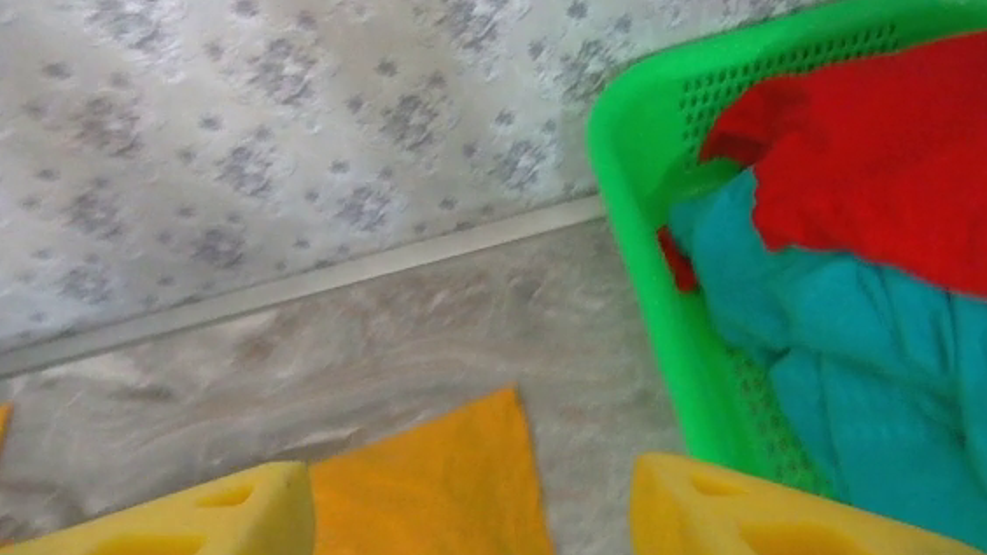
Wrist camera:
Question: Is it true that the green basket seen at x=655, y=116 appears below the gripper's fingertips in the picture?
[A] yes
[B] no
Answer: [B]

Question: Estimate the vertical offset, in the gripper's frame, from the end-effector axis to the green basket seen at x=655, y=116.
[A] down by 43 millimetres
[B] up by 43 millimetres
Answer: [A]

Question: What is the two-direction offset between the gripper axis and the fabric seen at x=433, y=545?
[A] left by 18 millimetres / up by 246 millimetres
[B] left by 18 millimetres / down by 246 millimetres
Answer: [B]

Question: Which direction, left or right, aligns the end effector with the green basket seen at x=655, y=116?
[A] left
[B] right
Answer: [B]

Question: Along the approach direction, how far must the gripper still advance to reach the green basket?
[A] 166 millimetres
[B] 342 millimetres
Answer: [B]

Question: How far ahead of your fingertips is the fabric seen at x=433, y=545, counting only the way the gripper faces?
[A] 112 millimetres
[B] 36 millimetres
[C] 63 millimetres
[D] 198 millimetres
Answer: [D]

